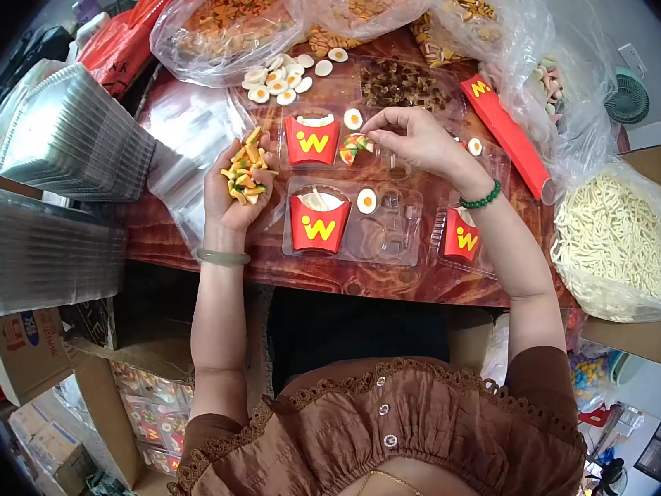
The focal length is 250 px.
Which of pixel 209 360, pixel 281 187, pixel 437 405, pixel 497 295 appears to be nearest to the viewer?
pixel 437 405

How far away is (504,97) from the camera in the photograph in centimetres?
32.1

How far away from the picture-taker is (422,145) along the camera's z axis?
0.795 ft

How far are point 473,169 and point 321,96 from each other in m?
0.272

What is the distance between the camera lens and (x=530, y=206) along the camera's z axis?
15.88 inches

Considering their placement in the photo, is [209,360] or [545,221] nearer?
[209,360]

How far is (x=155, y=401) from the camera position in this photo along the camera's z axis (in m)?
0.461

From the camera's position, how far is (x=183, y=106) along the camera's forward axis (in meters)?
0.349

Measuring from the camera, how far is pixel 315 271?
367mm

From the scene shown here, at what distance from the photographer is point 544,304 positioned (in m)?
0.228

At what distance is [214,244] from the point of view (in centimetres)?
28.5

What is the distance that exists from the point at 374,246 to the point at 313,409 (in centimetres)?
24.3

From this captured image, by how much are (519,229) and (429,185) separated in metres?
0.182

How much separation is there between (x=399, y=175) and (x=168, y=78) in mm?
488

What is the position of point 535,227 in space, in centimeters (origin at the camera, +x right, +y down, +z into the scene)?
(43.0, -4.6, 40.5)

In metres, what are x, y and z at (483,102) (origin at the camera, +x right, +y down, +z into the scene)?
(0.287, -0.282, 0.360)

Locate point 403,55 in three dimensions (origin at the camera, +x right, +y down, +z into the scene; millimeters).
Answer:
(135, -380, 376)

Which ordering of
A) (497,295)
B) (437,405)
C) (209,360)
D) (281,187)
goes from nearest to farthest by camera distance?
1. (437,405)
2. (209,360)
3. (281,187)
4. (497,295)

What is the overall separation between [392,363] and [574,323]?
4.793 feet

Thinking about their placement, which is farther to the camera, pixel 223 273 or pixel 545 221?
pixel 545 221

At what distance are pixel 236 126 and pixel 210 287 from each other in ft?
0.820

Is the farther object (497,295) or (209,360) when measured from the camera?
(497,295)

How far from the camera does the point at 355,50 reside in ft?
1.210
